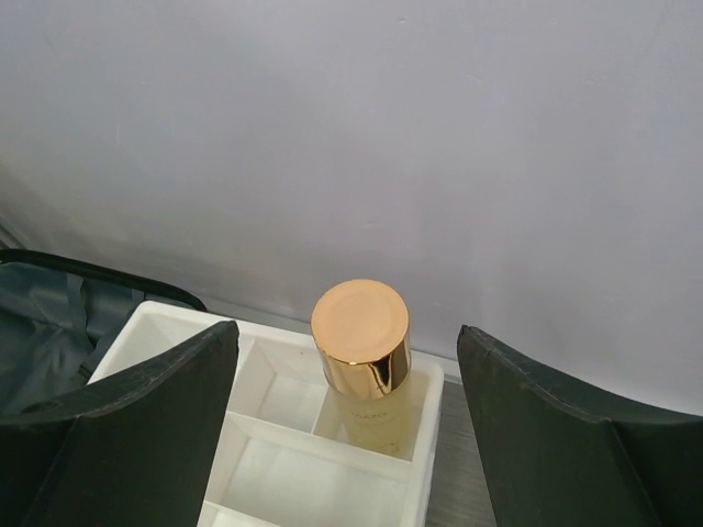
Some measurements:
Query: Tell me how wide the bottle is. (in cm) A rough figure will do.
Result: 4cm
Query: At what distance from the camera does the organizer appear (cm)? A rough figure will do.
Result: 29cm
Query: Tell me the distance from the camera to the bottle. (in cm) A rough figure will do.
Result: 18cm
